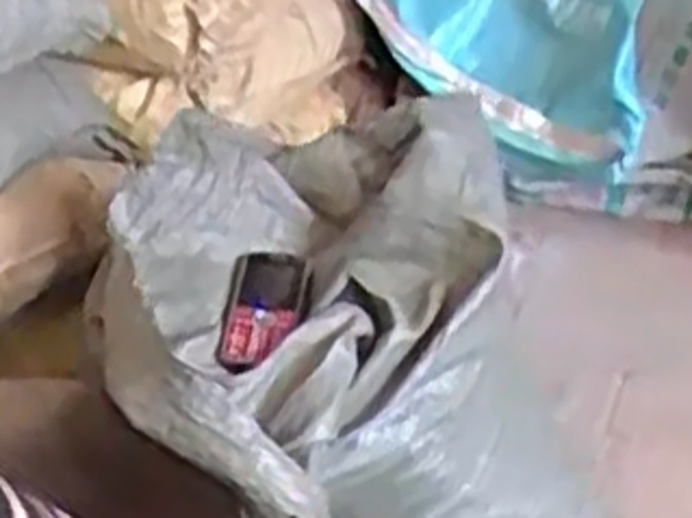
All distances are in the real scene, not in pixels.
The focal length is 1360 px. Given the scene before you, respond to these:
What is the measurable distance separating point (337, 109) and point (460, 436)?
0.669 meters

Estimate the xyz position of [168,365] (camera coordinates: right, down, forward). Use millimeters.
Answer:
(-116, 69, 886)

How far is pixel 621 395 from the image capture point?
1.487m

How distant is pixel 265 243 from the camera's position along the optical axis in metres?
1.047

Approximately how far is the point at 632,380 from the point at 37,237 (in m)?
0.678

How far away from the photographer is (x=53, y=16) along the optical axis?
45.79 inches

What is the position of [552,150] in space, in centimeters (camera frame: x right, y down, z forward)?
(22.4, -11.8, 149.3)

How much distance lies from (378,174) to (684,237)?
0.603 m

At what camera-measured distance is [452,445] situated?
1012 mm

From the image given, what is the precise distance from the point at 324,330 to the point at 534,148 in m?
0.612

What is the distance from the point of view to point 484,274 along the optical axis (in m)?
0.977

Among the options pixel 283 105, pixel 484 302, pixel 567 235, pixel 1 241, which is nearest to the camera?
pixel 484 302

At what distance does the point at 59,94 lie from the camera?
1166 mm

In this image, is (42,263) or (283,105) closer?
(42,263)

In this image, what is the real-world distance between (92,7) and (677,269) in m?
0.668

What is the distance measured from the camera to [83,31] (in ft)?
4.224

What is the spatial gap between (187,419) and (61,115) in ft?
1.259

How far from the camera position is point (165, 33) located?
1.281 m

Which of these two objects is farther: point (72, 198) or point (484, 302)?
point (72, 198)

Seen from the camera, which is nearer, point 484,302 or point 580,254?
point 484,302

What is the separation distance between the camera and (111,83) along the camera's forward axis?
1.349 meters

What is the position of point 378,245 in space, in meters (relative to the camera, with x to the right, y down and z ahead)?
(0.024, -0.010, 1.013)

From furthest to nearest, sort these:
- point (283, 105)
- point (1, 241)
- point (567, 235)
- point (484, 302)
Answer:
point (567, 235) > point (283, 105) > point (1, 241) > point (484, 302)
